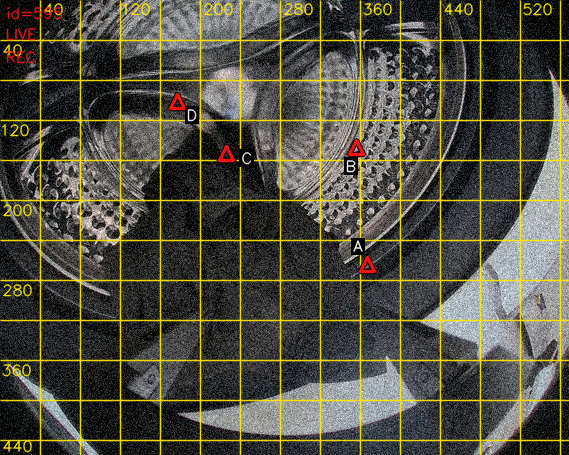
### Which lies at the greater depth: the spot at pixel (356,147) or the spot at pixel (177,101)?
The spot at pixel (356,147)

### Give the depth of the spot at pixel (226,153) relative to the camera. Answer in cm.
21.8 cm

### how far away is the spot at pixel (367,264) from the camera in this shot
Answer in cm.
11.4 cm

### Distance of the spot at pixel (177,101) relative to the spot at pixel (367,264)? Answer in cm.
29.4 cm

